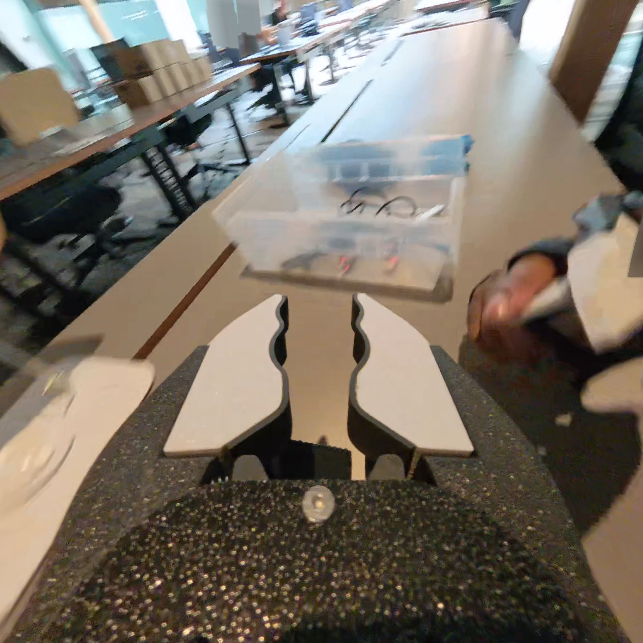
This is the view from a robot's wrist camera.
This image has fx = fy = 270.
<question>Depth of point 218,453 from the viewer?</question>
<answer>~61 mm.</answer>
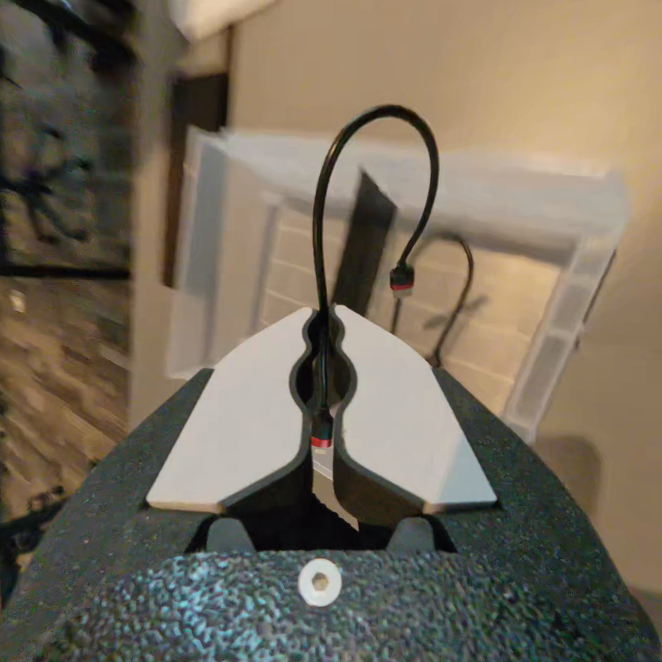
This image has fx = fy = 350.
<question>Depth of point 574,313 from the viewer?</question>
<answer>~212 mm.</answer>
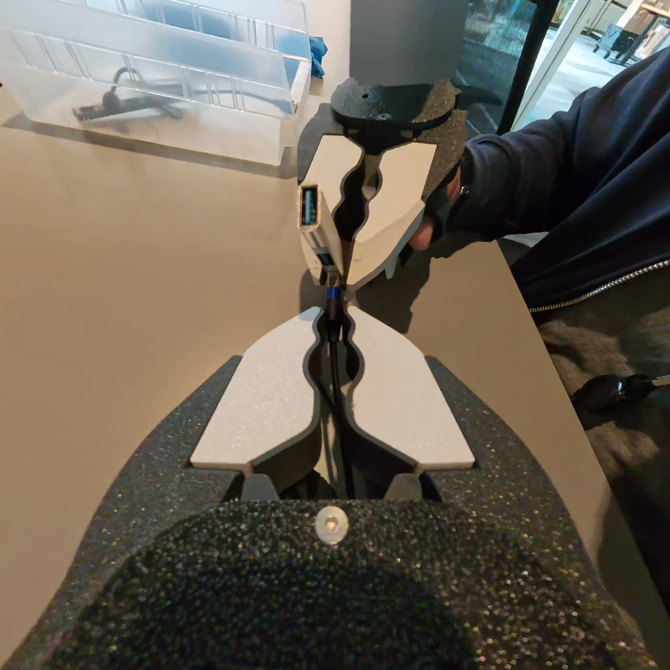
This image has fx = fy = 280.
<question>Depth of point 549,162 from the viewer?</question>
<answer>~309 mm.</answer>
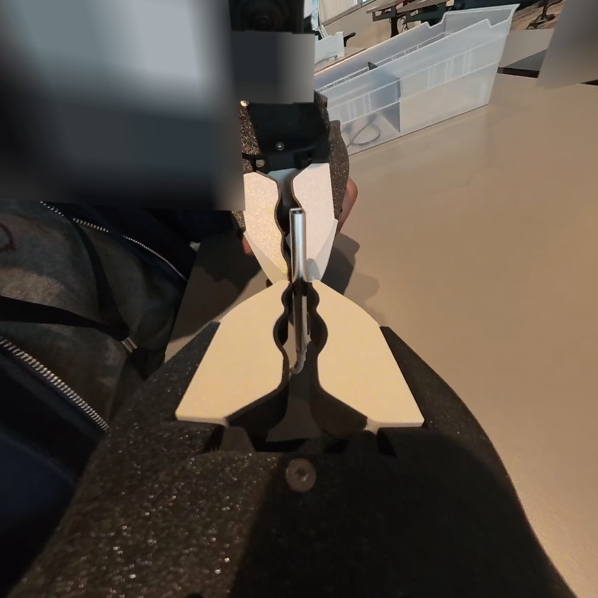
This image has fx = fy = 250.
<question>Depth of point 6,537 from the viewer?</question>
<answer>~131 mm.</answer>
